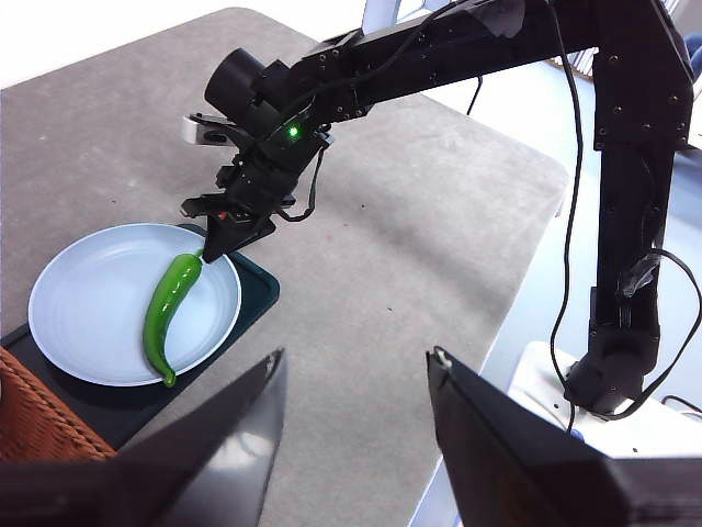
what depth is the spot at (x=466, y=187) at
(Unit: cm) The camera is 81.8 centimeters from the spot at (x=466, y=187).
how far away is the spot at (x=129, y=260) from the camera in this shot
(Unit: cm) Looks like 57.5 centimeters.
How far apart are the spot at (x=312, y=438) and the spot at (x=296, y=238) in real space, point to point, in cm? It comes to 27.0 centimeters.
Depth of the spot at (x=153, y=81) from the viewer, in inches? The camera is 32.4 inches from the spot at (x=153, y=81).
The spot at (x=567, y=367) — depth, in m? 0.609 meters, roughly.
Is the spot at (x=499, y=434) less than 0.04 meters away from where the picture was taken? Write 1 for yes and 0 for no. 0
